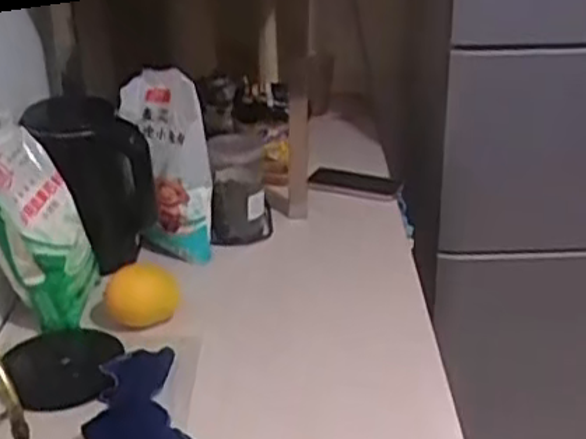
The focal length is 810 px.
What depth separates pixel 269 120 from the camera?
4.221ft

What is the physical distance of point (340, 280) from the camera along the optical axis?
1.170 m

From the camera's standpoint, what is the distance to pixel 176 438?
31.35 inches

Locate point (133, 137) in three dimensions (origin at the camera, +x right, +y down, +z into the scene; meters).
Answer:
(-0.198, -0.102, 1.010)

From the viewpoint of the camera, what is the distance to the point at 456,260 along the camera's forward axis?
1.342m

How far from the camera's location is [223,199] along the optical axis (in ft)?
3.699

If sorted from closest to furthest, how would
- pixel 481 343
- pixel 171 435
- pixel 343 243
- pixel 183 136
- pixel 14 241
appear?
pixel 171 435
pixel 14 241
pixel 183 136
pixel 343 243
pixel 481 343

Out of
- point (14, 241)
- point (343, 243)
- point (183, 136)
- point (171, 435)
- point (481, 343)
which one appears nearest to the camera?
point (171, 435)

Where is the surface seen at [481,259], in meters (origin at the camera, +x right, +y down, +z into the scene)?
(0.312, 0.066, 1.332)

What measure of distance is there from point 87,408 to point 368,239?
0.506 meters

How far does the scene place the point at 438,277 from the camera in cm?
137.9

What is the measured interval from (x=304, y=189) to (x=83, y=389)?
47.3 cm

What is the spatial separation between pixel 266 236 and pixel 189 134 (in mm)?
205

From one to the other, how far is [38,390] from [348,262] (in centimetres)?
47.1

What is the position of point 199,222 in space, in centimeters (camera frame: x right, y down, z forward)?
(-12.6, 0.5, 109.2)

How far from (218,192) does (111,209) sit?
14.8cm

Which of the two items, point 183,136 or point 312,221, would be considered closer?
point 183,136

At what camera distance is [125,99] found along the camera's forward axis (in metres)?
1.078

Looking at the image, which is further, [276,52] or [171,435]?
[276,52]

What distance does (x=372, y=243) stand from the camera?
1.197 metres

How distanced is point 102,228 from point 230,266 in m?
0.182

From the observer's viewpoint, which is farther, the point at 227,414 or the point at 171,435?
the point at 227,414

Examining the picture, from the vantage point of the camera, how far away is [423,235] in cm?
136.4
